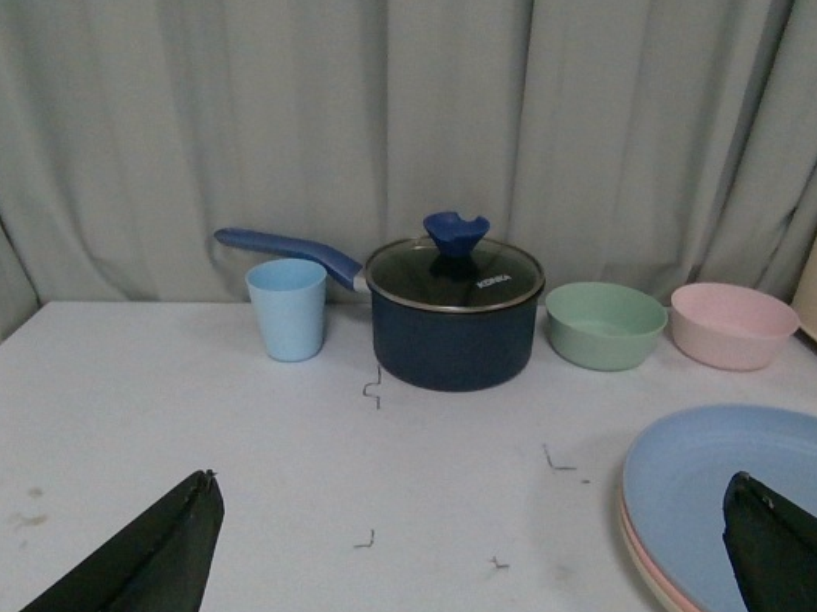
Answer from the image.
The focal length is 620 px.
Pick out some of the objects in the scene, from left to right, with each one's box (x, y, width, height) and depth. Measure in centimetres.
- dark blue saucepan: [215, 212, 329, 180], 52.3 cm
- light blue cup: [245, 259, 82, 104], 56.9 cm
- green bowl: [546, 282, 122, 90], 66.1 cm
- pink bowl: [671, 284, 129, 86], 66.1 cm

